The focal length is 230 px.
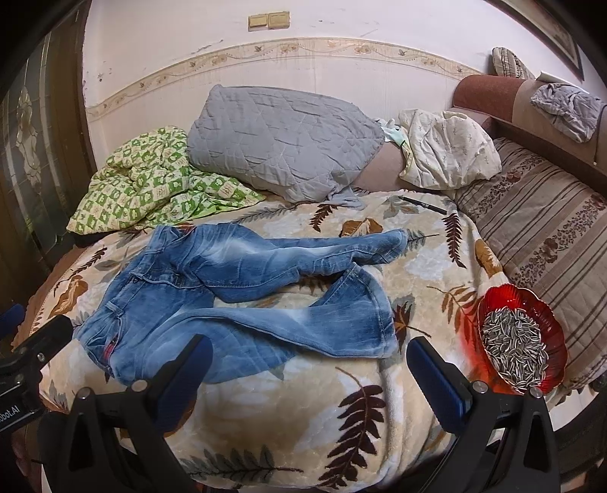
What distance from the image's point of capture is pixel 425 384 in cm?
8.4

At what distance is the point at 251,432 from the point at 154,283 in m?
0.305

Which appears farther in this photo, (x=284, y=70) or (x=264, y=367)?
(x=284, y=70)

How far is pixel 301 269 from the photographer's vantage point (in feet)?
1.122

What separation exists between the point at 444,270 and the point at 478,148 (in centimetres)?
46.3

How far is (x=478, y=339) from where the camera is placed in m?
0.274

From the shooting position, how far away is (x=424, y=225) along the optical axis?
1.723 feet

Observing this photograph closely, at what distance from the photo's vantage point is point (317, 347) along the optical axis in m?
0.238

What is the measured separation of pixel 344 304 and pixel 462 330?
0.200 meters

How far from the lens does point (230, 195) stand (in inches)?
24.42

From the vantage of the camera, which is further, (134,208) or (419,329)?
(134,208)

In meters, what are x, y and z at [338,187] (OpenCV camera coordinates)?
(0.088, -0.223, 0.627)

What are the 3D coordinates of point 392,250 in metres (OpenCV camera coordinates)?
(0.148, -0.029, 0.388)

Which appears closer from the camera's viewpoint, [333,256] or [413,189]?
[333,256]

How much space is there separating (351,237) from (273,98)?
1.699ft

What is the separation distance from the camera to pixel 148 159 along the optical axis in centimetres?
58.6

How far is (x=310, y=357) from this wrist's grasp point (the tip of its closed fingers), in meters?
0.170

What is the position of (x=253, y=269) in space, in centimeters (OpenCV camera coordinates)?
(-8.7, 0.3, 37.8)

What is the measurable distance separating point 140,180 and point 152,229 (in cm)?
17.8

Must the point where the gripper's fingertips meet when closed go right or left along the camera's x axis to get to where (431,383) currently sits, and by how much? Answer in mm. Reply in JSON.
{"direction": "right", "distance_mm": 51}

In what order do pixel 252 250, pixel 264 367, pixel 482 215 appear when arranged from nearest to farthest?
pixel 264 367
pixel 252 250
pixel 482 215

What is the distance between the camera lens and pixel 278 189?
1.976 ft

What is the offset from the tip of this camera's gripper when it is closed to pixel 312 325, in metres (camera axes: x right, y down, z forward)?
(0.005, 0.034, 0.143)

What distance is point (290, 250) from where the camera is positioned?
409 millimetres

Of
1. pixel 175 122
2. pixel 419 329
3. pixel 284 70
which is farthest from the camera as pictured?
pixel 175 122

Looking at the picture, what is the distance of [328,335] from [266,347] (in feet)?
0.251

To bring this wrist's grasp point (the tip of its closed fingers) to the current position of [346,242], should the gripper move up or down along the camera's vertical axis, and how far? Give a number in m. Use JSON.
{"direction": "up", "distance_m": 0.085}
